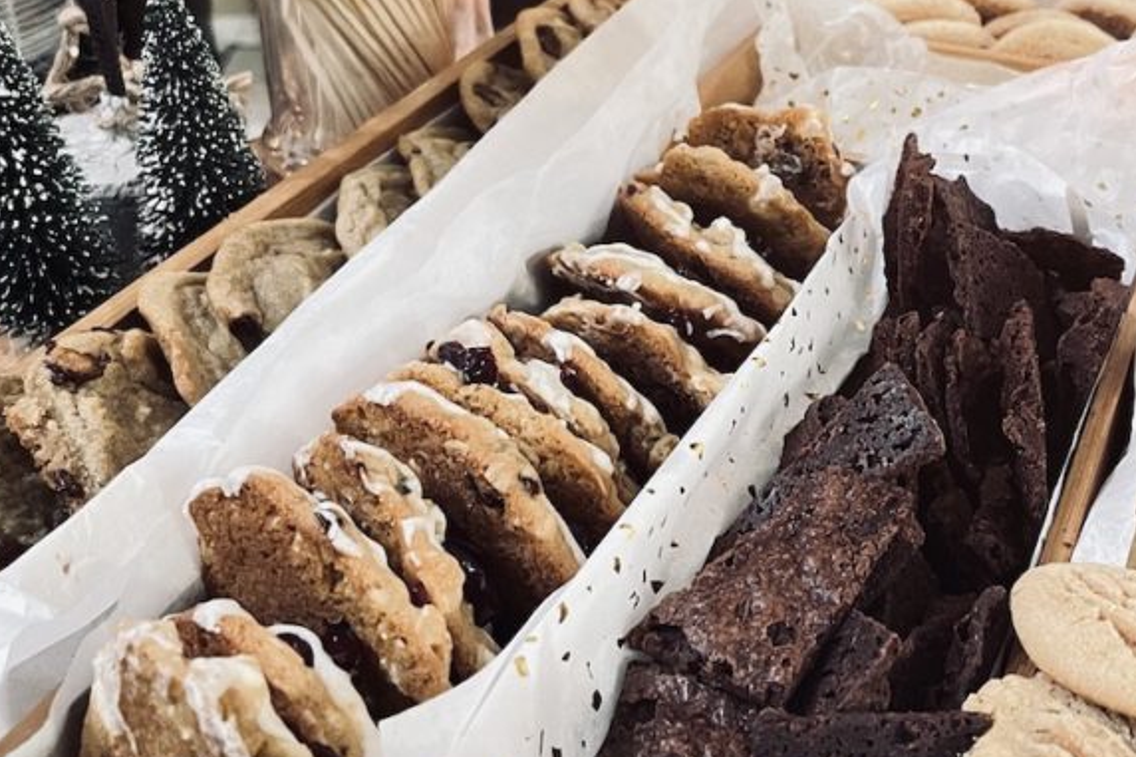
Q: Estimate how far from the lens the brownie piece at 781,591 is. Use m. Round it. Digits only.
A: 0.52
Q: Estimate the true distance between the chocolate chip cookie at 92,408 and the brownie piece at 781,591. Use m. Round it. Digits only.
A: 0.20
